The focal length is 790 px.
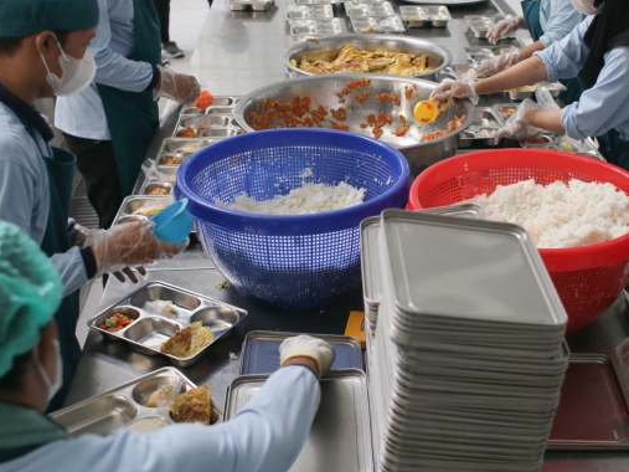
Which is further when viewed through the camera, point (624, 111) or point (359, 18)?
point (359, 18)

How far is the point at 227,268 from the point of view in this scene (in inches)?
82.4

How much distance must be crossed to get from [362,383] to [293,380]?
0.37 m

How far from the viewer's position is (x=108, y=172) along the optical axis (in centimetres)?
350

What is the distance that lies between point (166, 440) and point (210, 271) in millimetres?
1242

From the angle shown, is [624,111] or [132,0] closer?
[624,111]

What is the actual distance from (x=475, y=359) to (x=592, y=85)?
2.08 meters

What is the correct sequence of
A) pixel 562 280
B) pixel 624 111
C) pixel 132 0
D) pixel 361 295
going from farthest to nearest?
pixel 132 0
pixel 624 111
pixel 361 295
pixel 562 280

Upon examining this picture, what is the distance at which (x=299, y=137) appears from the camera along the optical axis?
2.42m

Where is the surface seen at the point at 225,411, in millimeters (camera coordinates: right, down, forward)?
(-178, 352, 1641)

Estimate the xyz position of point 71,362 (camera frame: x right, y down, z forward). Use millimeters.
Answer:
(-662, 340, 2238)

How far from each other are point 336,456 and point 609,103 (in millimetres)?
1677

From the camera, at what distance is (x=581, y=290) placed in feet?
5.91

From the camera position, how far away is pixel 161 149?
3.08 m

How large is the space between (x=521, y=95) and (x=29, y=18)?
8.11 ft

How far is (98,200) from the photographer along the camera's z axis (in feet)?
11.8

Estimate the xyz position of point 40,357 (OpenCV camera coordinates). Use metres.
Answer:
(-0.36, 0.16, 1.09)

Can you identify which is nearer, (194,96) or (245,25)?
(194,96)

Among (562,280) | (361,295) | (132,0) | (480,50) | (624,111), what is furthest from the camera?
(480,50)

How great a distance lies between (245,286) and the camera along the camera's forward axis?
2.10m

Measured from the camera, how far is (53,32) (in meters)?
1.96

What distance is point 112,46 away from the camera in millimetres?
3264

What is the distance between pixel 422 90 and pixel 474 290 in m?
1.93
